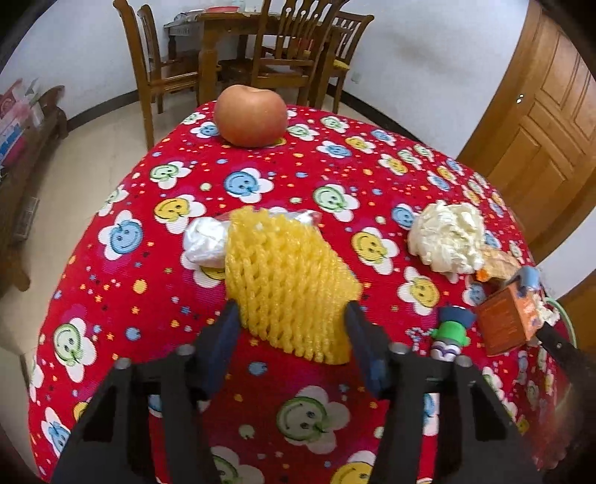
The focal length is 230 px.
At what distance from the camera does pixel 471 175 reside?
0.998ft

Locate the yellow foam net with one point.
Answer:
(287, 276)

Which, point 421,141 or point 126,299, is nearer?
point 126,299

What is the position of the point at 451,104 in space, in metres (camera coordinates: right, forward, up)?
(1.075, 1.075, 0.980)

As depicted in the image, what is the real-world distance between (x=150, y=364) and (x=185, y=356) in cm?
1.4

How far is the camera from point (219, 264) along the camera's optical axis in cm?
11.7

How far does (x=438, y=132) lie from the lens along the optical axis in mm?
1278

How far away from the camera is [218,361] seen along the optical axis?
0.073 meters

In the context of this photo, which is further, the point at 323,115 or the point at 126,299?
the point at 323,115

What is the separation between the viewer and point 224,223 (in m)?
0.116

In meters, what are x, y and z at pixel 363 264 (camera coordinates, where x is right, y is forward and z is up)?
(0.047, 0.153, -0.012)

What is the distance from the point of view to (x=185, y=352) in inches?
2.69

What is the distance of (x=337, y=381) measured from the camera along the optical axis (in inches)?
4.26

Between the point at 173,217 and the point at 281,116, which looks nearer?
the point at 173,217

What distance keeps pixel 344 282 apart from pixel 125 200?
0.174 meters

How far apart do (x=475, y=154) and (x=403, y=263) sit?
1686mm

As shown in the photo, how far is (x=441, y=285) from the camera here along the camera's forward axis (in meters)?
0.156

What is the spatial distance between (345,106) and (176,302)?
219.6cm
